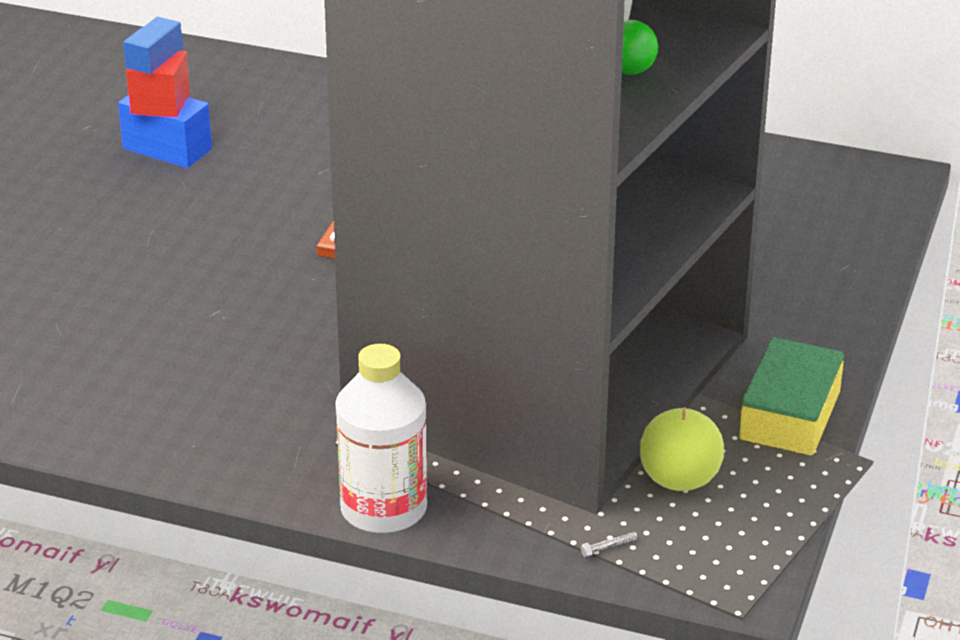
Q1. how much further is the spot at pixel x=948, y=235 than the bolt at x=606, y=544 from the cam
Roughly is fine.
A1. 0.5 m

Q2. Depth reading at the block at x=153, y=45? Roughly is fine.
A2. 2.1 m

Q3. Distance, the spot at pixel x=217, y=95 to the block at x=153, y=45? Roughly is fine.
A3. 0.2 m

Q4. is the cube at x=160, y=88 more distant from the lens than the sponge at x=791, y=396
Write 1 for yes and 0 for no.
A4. 1

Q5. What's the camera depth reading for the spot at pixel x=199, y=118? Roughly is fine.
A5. 2.1 m

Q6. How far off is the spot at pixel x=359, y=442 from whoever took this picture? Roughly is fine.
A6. 1.7 m

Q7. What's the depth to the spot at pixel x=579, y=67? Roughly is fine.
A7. 1.5 m

